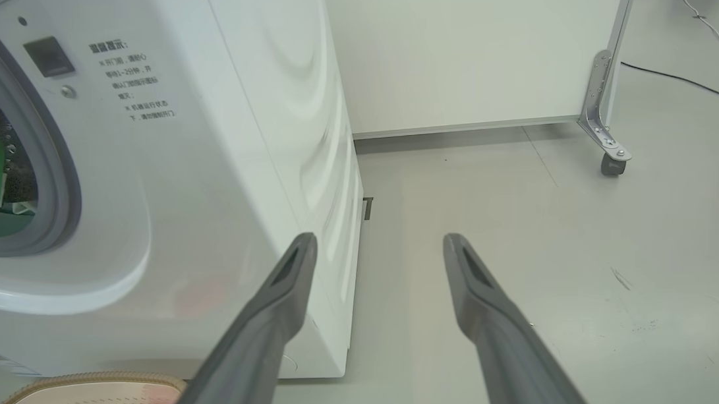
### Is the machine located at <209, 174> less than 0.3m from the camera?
Yes.

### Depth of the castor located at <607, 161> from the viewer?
Approximately 0.761m.

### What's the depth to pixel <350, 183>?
Maybe 0.688m.

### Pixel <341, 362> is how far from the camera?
Estimated at 0.449m.

